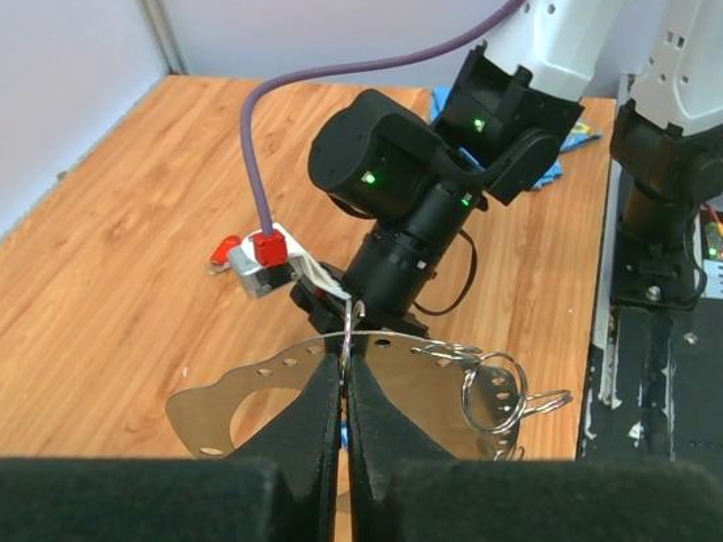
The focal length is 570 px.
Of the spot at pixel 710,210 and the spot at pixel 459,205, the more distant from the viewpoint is the spot at pixel 710,210.
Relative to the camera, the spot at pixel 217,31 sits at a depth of 933 millimeters.
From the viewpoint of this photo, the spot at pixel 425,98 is 802 millimeters away.
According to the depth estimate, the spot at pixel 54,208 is 743 millimeters from the camera.
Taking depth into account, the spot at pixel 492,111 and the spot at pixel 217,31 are 709 millimeters apart.
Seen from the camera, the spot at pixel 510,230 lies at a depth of 608 millimeters.
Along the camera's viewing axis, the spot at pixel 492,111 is 372 millimeters out.
